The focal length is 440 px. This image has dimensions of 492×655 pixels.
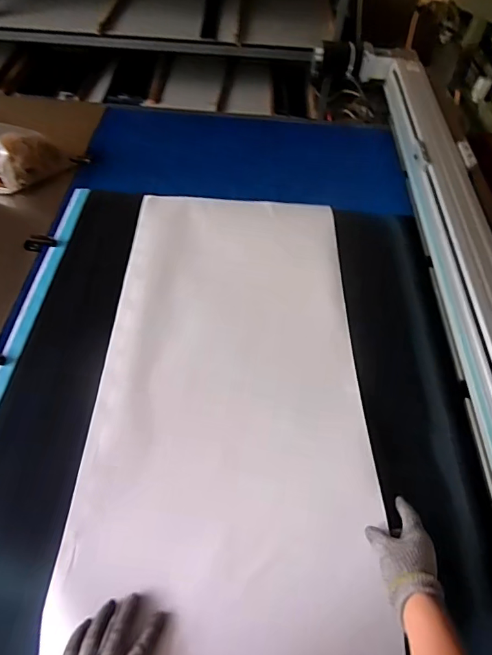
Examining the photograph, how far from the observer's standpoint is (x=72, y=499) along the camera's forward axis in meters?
0.638

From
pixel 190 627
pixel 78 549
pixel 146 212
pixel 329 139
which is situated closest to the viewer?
pixel 190 627

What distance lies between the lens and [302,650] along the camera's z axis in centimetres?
53.4

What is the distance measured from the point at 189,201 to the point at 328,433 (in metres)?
0.635

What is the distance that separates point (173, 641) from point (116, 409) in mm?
338

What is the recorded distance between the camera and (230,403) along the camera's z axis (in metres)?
0.762

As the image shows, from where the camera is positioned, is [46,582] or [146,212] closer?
[46,582]

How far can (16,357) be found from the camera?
2.533ft

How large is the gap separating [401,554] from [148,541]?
34.0 cm

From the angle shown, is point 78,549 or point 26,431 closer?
point 78,549

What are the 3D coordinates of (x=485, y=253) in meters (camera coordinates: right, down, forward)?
(0.436, -0.135, 0.801)

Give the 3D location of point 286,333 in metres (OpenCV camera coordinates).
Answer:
(0.076, 0.011, 0.843)

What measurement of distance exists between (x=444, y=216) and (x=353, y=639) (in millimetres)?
736

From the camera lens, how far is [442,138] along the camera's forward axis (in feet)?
3.366

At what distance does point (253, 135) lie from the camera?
4.200 ft

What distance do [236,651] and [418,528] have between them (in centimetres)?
26.6

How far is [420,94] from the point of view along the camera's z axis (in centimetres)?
116.4

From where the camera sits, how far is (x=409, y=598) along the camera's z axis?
0.463 metres

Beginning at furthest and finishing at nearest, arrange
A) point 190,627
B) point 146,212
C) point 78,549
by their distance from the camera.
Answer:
point 146,212, point 78,549, point 190,627

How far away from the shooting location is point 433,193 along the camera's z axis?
0.919 m

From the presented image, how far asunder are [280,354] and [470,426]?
0.336m

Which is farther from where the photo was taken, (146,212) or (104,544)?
(146,212)

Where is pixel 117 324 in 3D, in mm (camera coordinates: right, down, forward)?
(-244, -5, 817)
